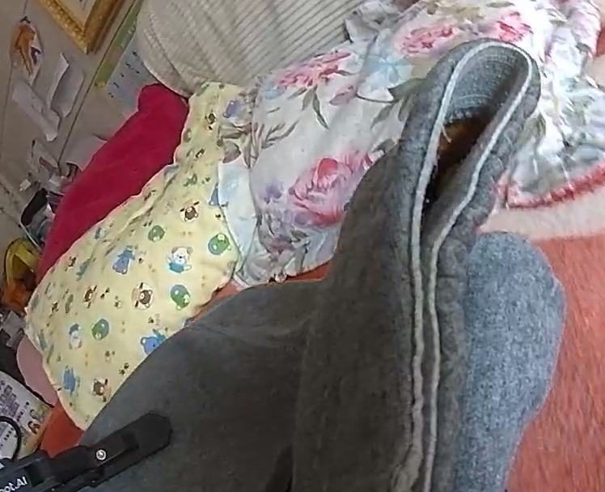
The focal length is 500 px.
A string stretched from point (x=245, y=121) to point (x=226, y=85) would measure 14 centimeters.
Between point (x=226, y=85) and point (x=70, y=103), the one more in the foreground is point (x=226, y=85).
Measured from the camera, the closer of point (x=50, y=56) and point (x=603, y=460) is point (x=603, y=460).
